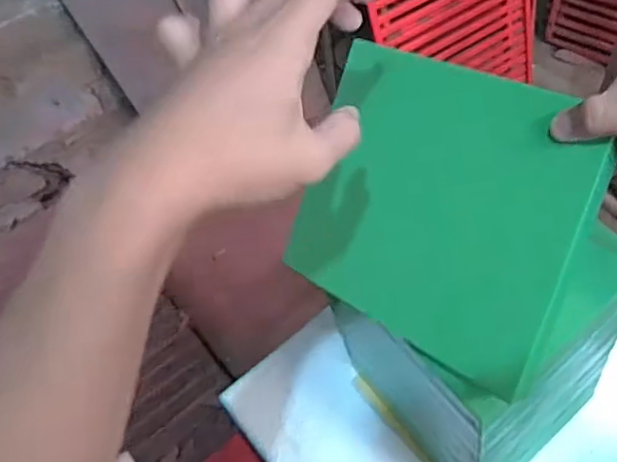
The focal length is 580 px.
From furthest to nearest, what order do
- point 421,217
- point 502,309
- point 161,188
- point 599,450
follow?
point 599,450 → point 421,217 → point 502,309 → point 161,188

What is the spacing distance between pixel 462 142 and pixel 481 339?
4.73 inches

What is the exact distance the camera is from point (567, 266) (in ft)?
0.964

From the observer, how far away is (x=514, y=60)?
1.914 m

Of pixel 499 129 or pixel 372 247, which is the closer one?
pixel 499 129

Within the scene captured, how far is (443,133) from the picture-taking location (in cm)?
35.4

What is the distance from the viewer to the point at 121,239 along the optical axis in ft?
0.748

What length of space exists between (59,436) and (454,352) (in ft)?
0.672

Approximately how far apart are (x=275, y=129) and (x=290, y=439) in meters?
0.468

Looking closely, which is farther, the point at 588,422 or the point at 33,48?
the point at 33,48

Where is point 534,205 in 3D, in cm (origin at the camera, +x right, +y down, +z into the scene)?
(12.9, -1.5, 30.9)

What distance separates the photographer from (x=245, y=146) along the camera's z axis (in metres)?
0.253

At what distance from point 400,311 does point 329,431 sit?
0.315 meters

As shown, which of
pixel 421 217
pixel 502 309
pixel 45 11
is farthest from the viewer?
pixel 45 11

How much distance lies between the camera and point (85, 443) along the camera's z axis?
235 mm

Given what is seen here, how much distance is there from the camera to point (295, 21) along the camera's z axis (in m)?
0.258

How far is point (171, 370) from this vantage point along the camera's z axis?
61.82 inches

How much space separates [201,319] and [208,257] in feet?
0.561

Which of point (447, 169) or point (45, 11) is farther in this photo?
point (45, 11)

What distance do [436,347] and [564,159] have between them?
0.455 ft

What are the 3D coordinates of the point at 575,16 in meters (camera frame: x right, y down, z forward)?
(1.076, -0.876, 2.120)

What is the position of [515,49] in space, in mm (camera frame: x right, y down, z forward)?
(723, -637, 1888)

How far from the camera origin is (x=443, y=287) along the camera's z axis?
0.352 m
